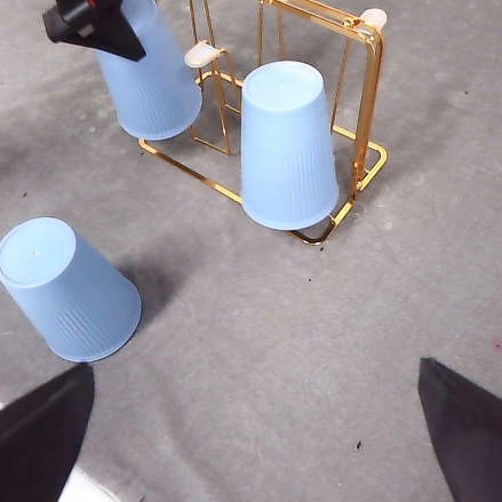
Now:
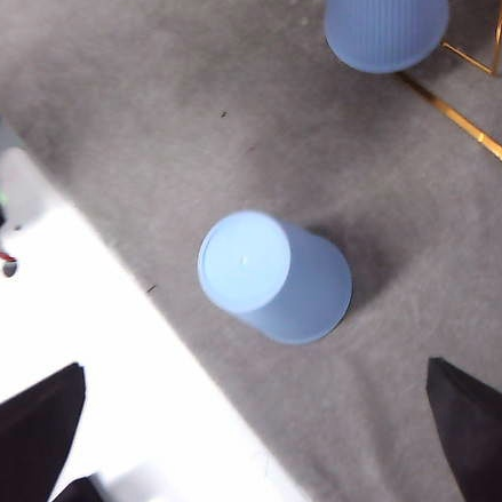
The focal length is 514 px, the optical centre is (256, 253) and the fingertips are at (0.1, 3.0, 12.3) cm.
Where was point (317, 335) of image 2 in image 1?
[113, 348]
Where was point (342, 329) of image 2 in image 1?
[135, 340]
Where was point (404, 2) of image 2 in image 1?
[161, 85]
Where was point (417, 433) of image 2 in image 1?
[203, 407]
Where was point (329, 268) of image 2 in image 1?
[119, 283]
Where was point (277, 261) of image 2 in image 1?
[65, 247]
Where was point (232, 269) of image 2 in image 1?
[26, 258]
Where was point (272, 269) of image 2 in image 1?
[61, 253]
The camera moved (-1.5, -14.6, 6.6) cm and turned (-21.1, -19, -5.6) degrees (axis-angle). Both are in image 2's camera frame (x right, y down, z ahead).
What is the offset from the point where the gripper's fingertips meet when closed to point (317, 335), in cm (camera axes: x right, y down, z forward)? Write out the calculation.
Match in image 1: (113, 348)
Lens distortion: small
Corrected for the turn = (113, 348) rotated by (21.1, 19, 5.6) degrees = (289, 149)
Shift in y = 149 − 335 = -186 px
Pixels from centre = 149 − 253 = -104 px
Depth = (focal length × move down − pixels from centre × move ahead) / shift = (514 × (-14.6) − (-104) × 6.6) / (-186) = (-7504.4 − (-686.4)) / (-186) = -6818 / (-186) = 36.7 cm
Right of the camera = (x − centre x) × depth / focal length = (317 − 256) × 36.7 / 514 = 4.4 cm
Down from the camera = (y − centre y) × depth / focal length = (335 − 253) × 36.7 / 514 = 5.9 cm
From the fingertips = (right, down, depth) − fingertips = (4.4, 5.9, 36.7) − (0.1, 3.0, 12.3) = (4.3, 2.9, 24.4) cm
Between the fingers? no
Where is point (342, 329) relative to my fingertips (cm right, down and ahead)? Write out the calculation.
Match in image 1: (135, 340)
Lens distortion: small
Corrected for the turn = (135, 340) rotated by (21.1, 19, 5.6) degrees = (311, 143)
Shift in y = 143 − 329 = -186 px
Pixels from centre = 143 − 253 = -110 px
Depth = (focal length × move down − pixels from centre × move ahead) / shift = (514 × (-14.6) − (-110) × 6.6) / (-186) = (-7504.4 − (-726)) / (-186) = -6778.4 / (-186) = 36.4 cm
Right of the camera = (x − centre x) × depth / focal length = (342 − 256) × 36.4 / 514 = 6.1 cm
Down from the camera = (y − centre y) × depth / focal length = (329 − 253) × 36.4 / 514 = 5.4 cm
From the fingertips = (right, down, depth) − fingertips = (6.1, 5.4, 36.4) − (0.1, 3.0, 12.3) = (6.0, 2.4, 24.1) cm
Between the fingers? no
